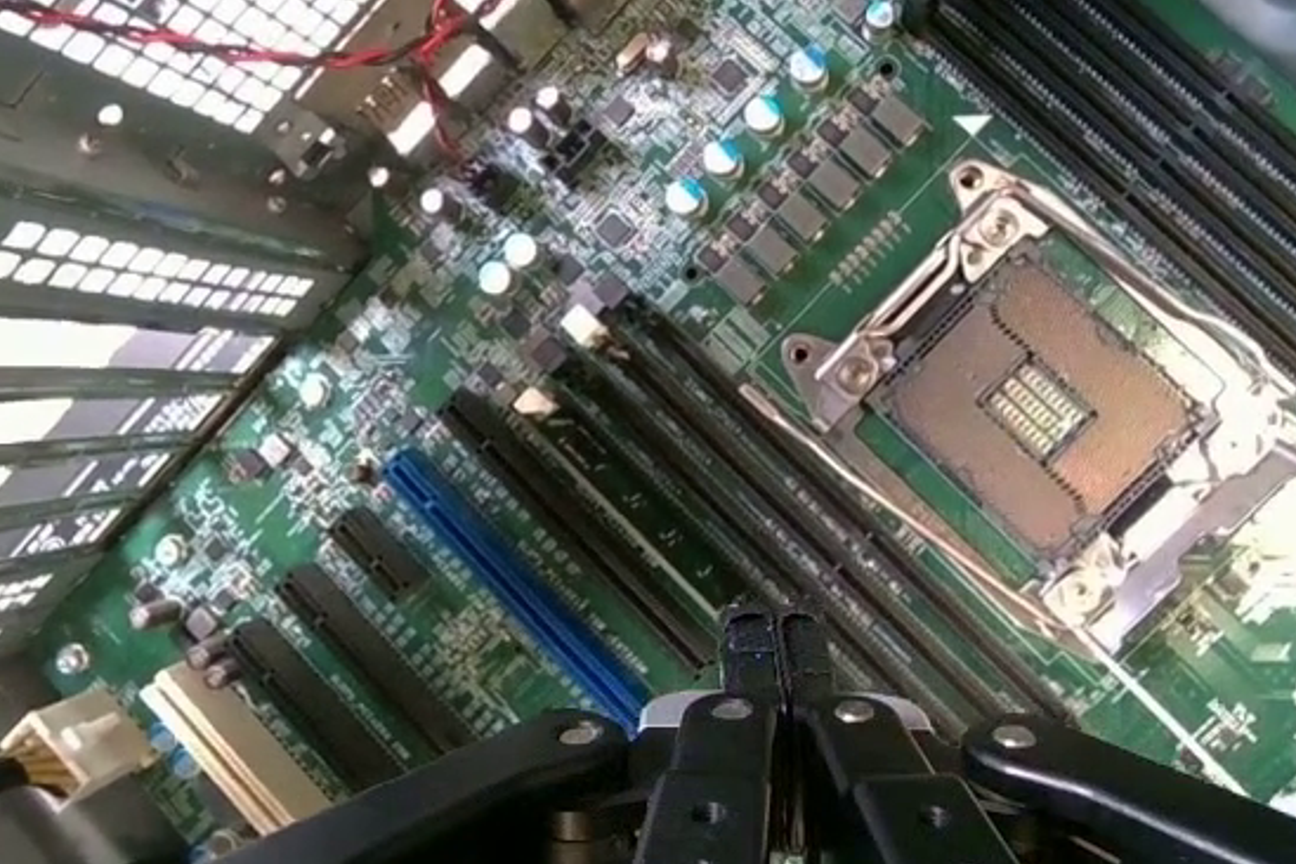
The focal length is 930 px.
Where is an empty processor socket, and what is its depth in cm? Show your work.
Position in the image: (1035, 395)
Opposite edges: (942, 321), (1134, 496)
Apparent size = √((1134 − 942)² + (496 − 321)²) = 260 px
Real size ≈ 5.7 cm
Depth = focal length × real size ÷ apparent size = 930 × 5.7 ÷ 260 = 20.4 cm
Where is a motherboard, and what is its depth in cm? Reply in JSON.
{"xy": [728, 156], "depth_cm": 21.5}
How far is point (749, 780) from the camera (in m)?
0.093
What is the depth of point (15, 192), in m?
0.138
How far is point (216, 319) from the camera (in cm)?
20.4
